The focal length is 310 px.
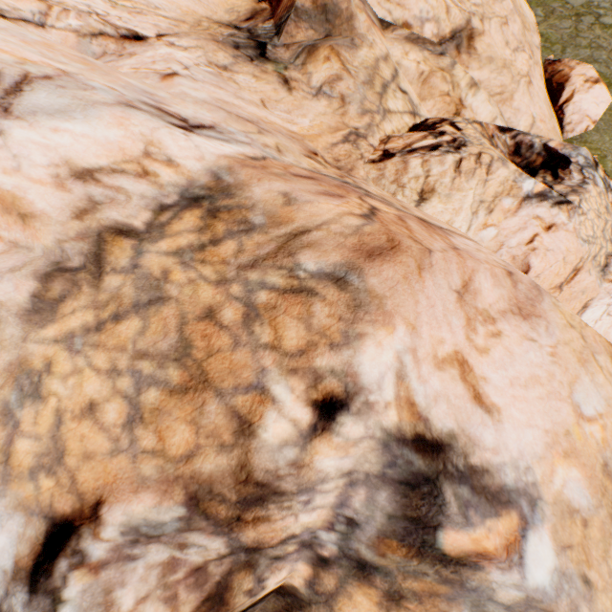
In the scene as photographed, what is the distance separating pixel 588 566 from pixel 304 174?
4475 millimetres

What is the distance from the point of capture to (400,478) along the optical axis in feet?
6.64

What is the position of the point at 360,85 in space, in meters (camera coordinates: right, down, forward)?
(1.33, -5.35, 7.42)

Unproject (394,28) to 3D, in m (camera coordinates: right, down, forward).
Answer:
(2.78, -8.73, 9.62)

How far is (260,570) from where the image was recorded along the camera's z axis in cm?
245

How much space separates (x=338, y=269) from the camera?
2512mm

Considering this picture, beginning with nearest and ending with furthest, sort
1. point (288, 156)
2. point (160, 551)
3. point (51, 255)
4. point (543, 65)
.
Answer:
point (160, 551)
point (51, 255)
point (288, 156)
point (543, 65)

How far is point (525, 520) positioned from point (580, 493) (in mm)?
749

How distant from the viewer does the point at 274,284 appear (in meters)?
2.48

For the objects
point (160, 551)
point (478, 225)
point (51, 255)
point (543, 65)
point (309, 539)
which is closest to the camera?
point (160, 551)

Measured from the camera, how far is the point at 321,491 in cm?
217

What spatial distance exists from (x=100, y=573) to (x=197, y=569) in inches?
24.8

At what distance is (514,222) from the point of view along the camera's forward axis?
5727 mm

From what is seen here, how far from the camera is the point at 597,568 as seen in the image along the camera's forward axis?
7.30 ft

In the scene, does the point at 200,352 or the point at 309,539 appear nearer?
the point at 200,352

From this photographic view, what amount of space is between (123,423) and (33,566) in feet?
3.16

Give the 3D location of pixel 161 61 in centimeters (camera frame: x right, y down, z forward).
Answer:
(-283, -478, 598)

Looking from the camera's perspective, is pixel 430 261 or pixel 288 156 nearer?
pixel 430 261

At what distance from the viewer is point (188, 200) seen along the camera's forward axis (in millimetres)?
3133

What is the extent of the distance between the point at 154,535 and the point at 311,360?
5.11 ft

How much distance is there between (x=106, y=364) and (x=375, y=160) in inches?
239

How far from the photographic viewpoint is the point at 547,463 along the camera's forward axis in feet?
8.08

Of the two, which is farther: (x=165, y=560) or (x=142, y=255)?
(x=142, y=255)
